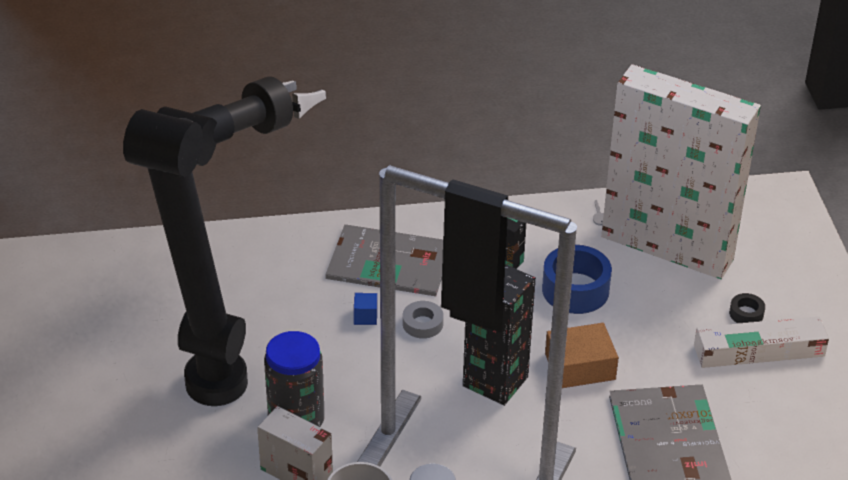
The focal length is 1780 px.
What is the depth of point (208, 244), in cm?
231.7
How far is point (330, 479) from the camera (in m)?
2.32
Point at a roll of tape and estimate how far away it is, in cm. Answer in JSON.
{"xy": [583, 293], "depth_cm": 263.9}
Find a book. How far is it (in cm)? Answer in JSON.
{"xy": [364, 260], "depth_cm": 273.5}
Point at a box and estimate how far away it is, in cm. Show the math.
Position in the image: (587, 355)
Edges: (583, 325), (592, 383)
Size in the image = sqrt((592 - 583)^2 + (383 - 325)^2) = 59 px
Physical size ≈ 8.6 cm
Depth = focal length * physical size / size in the image = 1780 * 8.6 / 59 = 259.5 cm
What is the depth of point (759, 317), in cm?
264.6
